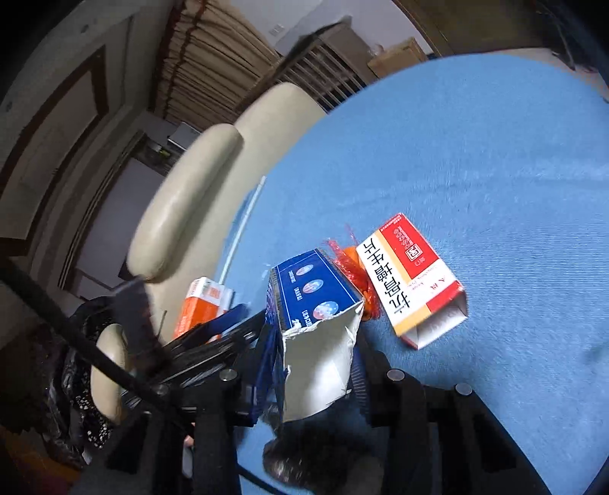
viewer distance to the point at (x=244, y=311): 261 mm
the point at (x=136, y=267) depth from viewpoint: 537 mm
true distance the point at (x=211, y=103) to the point at (x=234, y=139): 3304 mm
farther of the desk at (x=495, y=171) and the point at (x=395, y=109): the point at (x=395, y=109)
